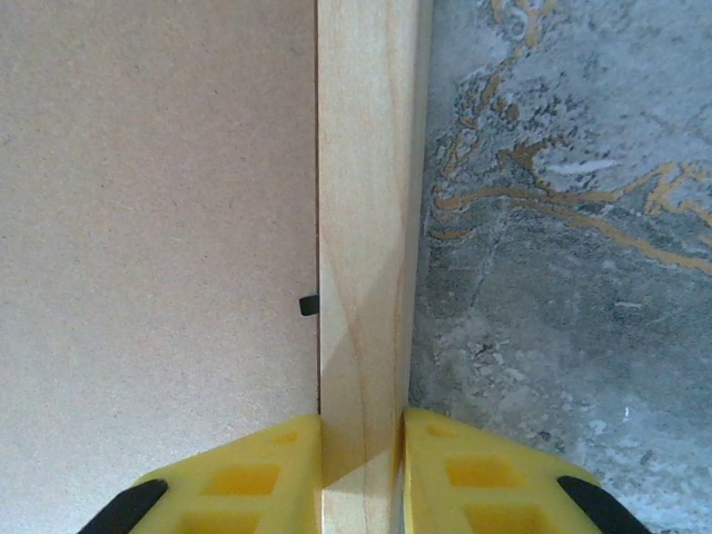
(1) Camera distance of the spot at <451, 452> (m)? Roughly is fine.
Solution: Approx. 0.07 metres.
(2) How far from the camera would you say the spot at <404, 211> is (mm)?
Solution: Approx. 72 millimetres.
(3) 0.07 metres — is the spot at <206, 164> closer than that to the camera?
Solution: No.
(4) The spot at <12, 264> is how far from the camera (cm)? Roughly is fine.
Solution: Approx. 11 centimetres.
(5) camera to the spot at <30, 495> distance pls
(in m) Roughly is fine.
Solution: Approx. 0.14 metres.
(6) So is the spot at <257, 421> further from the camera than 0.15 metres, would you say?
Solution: No.
